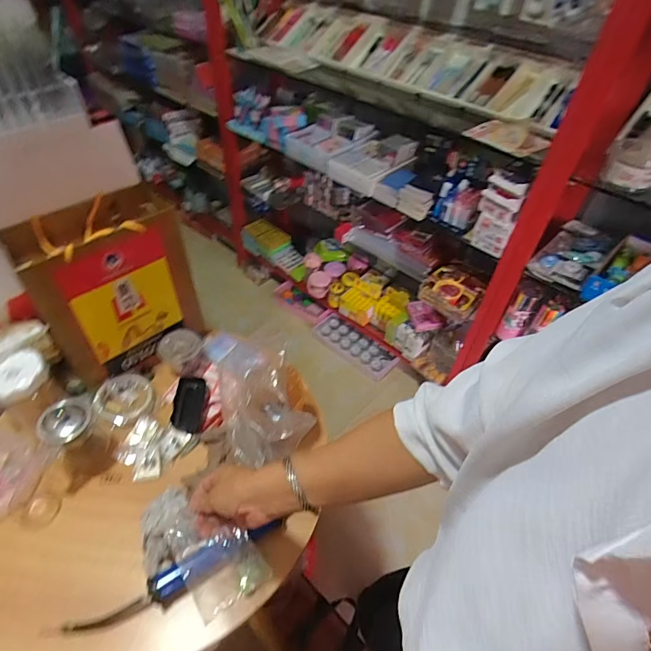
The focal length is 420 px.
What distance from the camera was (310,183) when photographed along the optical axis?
61.24 inches

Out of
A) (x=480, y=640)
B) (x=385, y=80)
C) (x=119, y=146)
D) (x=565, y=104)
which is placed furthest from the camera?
(x=385, y=80)

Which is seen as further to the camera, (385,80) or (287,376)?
(385,80)

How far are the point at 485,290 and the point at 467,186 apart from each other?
30.9cm

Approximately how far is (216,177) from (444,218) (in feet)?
3.802

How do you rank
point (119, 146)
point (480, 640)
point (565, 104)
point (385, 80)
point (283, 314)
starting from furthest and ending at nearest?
1. point (283, 314)
2. point (385, 80)
3. point (565, 104)
4. point (119, 146)
5. point (480, 640)

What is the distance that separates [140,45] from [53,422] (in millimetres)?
1647

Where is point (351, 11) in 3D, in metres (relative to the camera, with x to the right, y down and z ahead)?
(0.082, -0.994, 1.343)

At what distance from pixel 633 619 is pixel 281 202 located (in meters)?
1.687

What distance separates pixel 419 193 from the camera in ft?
3.790

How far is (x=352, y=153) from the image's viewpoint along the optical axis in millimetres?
1397

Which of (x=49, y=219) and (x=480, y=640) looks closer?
(x=480, y=640)

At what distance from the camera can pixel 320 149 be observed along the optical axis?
1338 millimetres

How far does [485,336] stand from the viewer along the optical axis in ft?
4.195

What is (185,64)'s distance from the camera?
1.453 m

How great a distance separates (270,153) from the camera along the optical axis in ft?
5.390

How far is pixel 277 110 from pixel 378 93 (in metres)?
0.331

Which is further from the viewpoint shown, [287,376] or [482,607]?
[287,376]

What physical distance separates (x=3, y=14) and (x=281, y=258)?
4.315ft

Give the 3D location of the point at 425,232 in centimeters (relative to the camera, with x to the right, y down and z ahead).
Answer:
(31.8, -29.6, 135.2)

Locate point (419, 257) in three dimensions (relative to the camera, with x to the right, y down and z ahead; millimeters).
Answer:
(300, -215, 1345)

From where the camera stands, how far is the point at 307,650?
913 millimetres

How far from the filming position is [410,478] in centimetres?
40.7
